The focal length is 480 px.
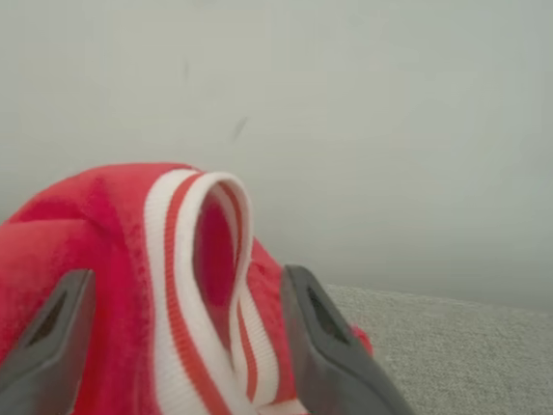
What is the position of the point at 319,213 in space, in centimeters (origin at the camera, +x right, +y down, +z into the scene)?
(2.5, 0.4, 29.4)

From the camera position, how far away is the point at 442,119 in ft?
0.844

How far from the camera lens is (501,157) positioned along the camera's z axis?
0.879ft

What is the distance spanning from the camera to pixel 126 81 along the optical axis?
0.253 m

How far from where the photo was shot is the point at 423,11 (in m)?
0.231

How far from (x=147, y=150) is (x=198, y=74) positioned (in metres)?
0.054

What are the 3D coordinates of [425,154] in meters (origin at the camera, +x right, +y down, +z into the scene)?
(0.076, -0.027, 0.268)

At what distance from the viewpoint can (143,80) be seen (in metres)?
0.252

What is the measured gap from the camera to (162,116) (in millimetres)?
263

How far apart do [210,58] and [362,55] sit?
0.238ft

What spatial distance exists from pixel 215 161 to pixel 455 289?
0.174m

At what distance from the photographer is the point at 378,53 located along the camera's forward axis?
241mm

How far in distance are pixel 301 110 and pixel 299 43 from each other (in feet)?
0.108

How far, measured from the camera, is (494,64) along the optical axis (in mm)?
242

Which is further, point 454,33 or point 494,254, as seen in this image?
point 494,254

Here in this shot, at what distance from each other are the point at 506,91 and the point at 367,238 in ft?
0.342

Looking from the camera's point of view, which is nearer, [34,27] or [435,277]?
[34,27]

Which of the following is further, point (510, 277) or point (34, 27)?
point (510, 277)

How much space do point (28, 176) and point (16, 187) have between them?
15 mm

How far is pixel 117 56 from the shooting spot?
0.246 metres

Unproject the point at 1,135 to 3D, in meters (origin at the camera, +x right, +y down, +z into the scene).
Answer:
(-0.166, -0.045, 0.273)
